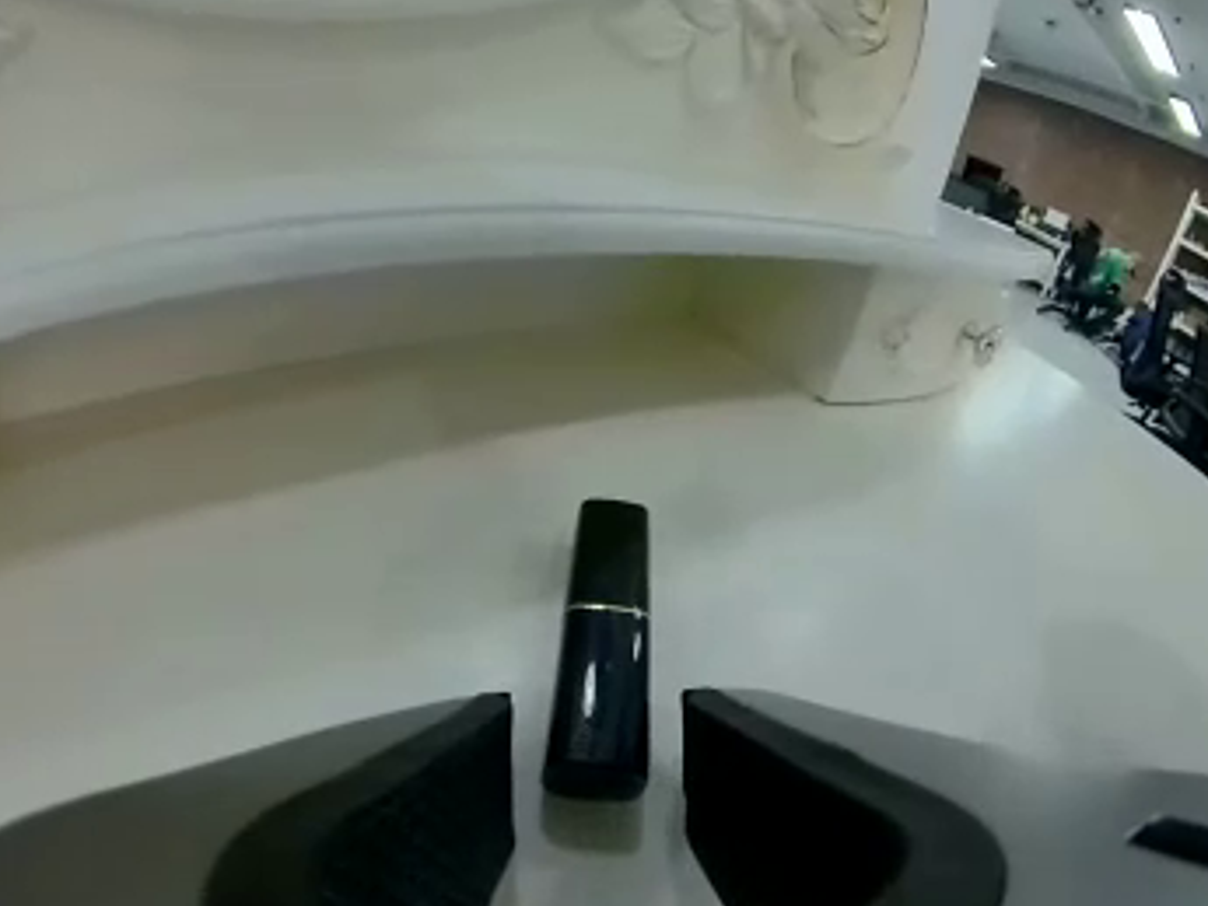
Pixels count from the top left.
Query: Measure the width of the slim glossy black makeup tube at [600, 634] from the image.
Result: 1.8cm
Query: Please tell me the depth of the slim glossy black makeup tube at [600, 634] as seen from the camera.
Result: 10.9cm
